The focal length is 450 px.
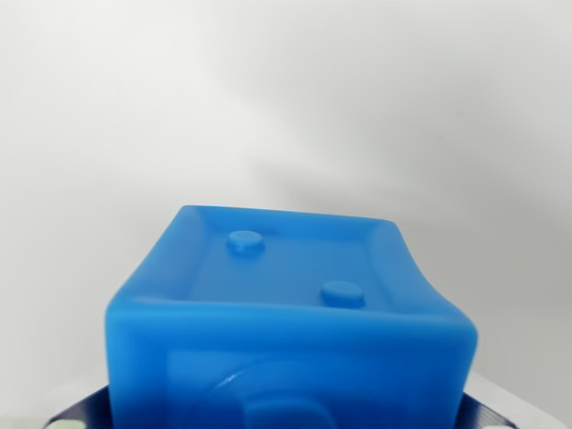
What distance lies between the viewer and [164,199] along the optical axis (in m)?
0.183

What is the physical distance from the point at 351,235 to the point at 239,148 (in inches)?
3.37

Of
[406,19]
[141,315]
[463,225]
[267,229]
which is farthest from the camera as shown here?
[463,225]

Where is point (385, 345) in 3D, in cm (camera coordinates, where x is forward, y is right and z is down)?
(7.1, 1.4, 2.0)

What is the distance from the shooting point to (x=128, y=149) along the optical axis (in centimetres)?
17.7

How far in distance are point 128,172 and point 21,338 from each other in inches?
3.63

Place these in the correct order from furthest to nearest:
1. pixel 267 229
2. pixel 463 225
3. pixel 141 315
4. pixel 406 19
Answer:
1. pixel 463 225
2. pixel 406 19
3. pixel 267 229
4. pixel 141 315

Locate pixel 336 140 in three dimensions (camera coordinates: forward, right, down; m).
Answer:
(0.177, 0.017, -0.029)

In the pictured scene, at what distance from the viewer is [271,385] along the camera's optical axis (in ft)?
0.237

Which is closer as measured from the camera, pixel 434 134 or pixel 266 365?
pixel 266 365

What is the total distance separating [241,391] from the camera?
2.85 inches

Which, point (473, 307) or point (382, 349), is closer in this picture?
point (382, 349)

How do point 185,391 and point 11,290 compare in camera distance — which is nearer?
point 185,391

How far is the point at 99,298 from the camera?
0.642 feet

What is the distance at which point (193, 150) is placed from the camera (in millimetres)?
178

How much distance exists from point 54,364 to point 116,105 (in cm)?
12.0

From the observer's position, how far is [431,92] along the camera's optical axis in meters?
0.172

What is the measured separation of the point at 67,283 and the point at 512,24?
20.3 cm

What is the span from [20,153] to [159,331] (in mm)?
144

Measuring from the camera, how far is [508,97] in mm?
173

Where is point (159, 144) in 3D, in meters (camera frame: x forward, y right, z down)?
(0.177, -0.052, -0.028)

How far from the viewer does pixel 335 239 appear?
0.343 ft

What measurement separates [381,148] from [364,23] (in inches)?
1.82
